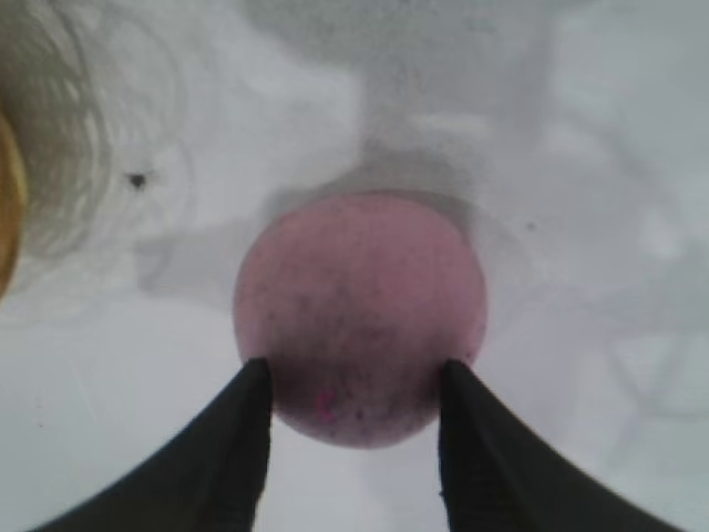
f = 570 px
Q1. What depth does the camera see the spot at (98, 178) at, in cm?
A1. 15.2 cm or so.

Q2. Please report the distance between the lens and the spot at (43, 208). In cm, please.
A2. The camera is 15.7 cm from the spot at (43, 208).

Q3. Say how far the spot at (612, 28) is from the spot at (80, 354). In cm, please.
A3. roughly 16.8 cm

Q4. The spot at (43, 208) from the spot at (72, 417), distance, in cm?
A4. It comes to 7.1 cm.

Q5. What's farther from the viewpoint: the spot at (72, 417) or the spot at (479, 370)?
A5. The spot at (72, 417).

